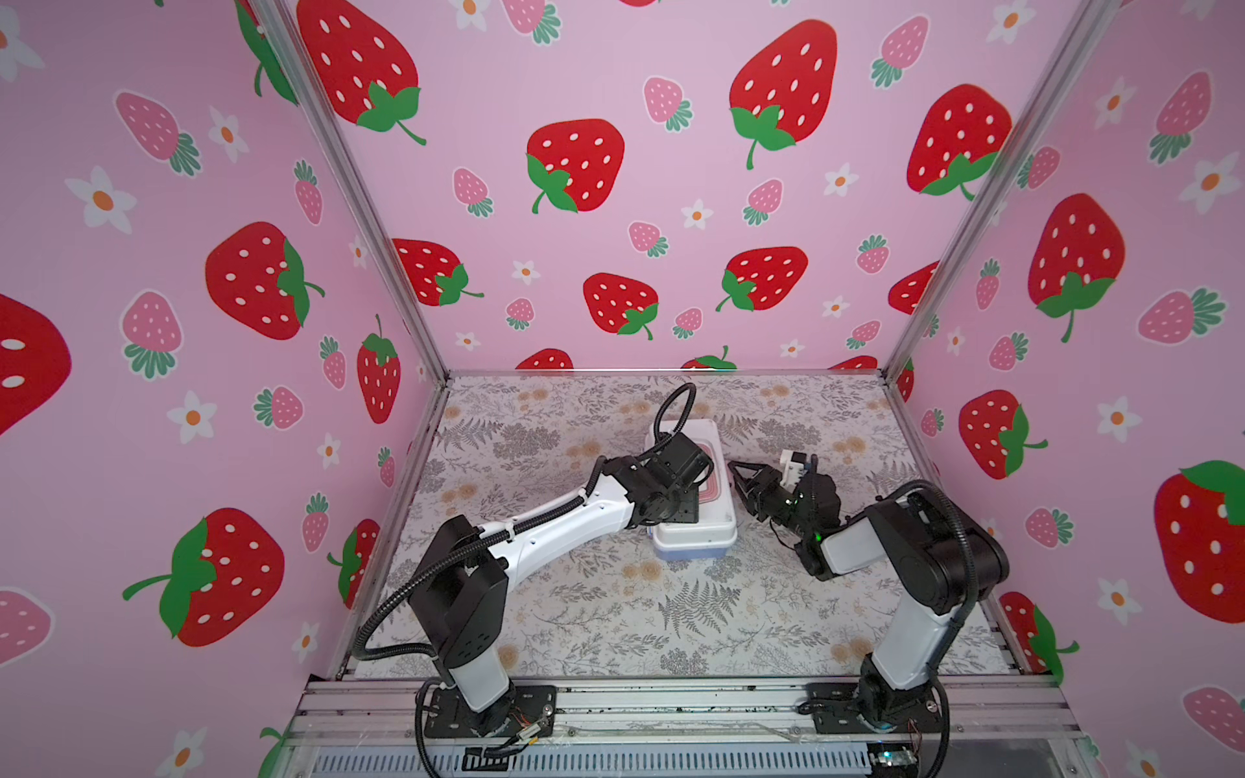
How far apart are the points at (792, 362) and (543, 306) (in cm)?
65.9
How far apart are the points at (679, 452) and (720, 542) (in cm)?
28.3
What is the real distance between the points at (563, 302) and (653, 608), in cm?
70.3
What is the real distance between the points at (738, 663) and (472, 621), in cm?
53.6
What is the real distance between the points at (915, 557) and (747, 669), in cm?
41.1
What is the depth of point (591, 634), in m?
0.837
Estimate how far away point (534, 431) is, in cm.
112.8
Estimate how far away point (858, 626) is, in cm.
84.2
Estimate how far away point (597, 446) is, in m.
1.098
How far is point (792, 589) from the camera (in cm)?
88.5
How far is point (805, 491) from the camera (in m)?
0.762
